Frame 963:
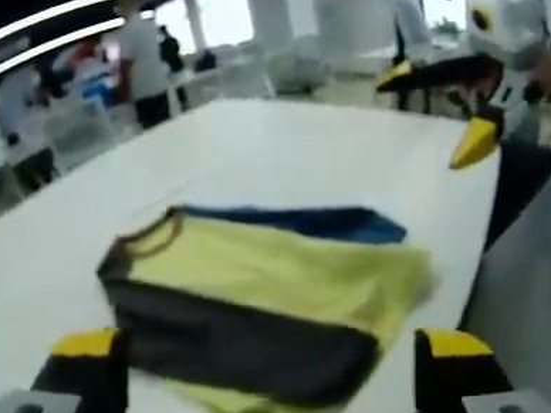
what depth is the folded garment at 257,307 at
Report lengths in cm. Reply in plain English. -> Its depth is about 33.5 cm.
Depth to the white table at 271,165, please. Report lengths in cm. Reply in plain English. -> I'd estimate 65.9 cm.
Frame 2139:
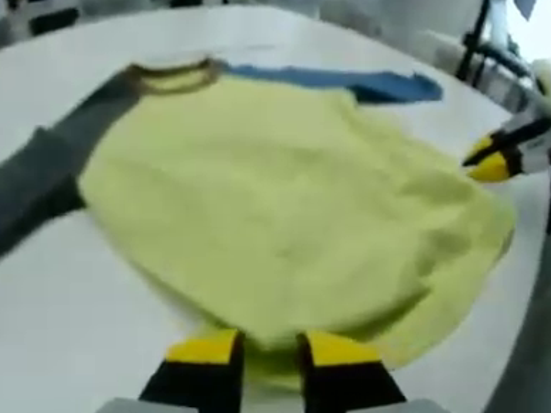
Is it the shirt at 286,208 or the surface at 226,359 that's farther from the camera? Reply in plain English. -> I think the shirt at 286,208.
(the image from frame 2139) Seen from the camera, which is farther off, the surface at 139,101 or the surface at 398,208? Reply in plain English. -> the surface at 139,101
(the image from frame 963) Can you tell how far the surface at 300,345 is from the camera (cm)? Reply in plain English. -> Depth: 26.5 cm.
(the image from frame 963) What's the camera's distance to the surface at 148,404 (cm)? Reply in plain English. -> The camera is 24.3 cm from the surface at 148,404.
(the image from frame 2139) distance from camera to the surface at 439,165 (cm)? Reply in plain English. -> The camera is 28.8 cm from the surface at 439,165.
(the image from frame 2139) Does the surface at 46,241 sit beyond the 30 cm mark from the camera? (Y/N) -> N.
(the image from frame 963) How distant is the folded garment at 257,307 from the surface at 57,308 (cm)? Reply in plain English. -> Estimated: 32.8 cm.
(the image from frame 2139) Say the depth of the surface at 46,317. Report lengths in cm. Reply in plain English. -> The depth is 12.7 cm.
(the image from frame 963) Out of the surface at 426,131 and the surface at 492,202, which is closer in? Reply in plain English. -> The surface at 492,202 is closer to the camera.
